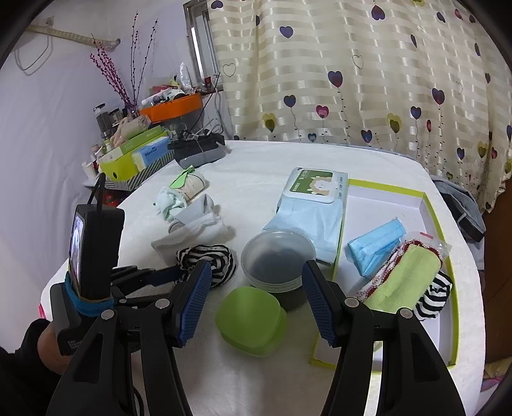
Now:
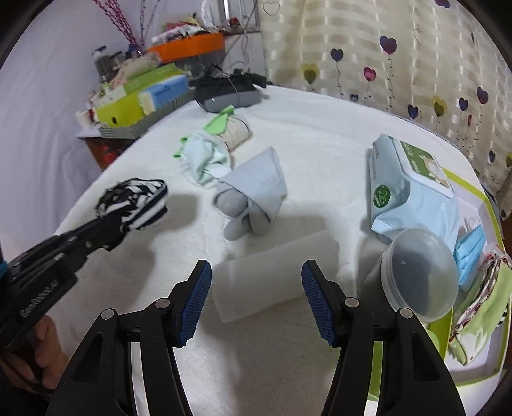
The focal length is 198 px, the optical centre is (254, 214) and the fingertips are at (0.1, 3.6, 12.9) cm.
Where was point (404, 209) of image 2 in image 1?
[277, 219]
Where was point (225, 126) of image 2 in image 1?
[184, 181]
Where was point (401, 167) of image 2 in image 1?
[284, 191]
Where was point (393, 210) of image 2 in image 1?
[272, 221]
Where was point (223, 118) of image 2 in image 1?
[183, 176]
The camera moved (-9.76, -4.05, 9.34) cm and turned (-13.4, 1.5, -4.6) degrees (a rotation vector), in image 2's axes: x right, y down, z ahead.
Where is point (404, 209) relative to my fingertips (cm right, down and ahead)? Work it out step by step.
In image 1: (277, 219)
Lens distortion: too large to triangulate
Estimated depth ≈ 12.3 cm
Right of the camera ≈ 11.8 cm
Down from the camera ≈ -0.4 cm
From the fingertips = (right, down, depth) - fingertips = (11.8, -0.4, 12.3) - (0.1, 3.6, 12.9) = (11.7, -4.0, -0.6) cm
Would the fingertips close on that exact spot? no
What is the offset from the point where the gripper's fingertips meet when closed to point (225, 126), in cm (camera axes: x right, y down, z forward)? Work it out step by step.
In image 1: (184, 181)
Lens distortion: too large to triangulate
Estimated depth ≈ 23.8 cm
Right of the camera ≈ -3.8 cm
Down from the camera ≈ -11.6 cm
From the fingertips = (right, down, depth) - fingertips = (-3.8, -11.6, 23.8) - (0.1, 3.6, 12.9) = (-3.9, -15.2, 10.9) cm
Would the fingertips close on that exact spot? no
